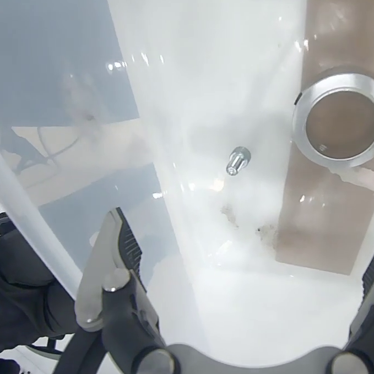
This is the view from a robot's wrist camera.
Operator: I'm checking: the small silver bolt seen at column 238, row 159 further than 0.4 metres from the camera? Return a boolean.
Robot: False
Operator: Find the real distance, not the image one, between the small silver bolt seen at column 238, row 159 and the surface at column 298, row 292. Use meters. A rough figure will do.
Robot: 0.15 metres.
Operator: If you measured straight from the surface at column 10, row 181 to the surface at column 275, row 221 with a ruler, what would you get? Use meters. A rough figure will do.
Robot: 0.16 metres.
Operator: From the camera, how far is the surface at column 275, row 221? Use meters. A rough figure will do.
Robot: 0.19 metres.
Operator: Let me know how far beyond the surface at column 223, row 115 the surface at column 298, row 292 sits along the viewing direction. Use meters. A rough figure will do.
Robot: 0.07 metres.
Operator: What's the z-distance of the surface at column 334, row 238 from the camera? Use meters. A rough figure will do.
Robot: 0.18 metres.
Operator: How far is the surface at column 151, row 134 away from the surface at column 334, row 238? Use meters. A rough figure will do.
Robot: 0.15 metres.
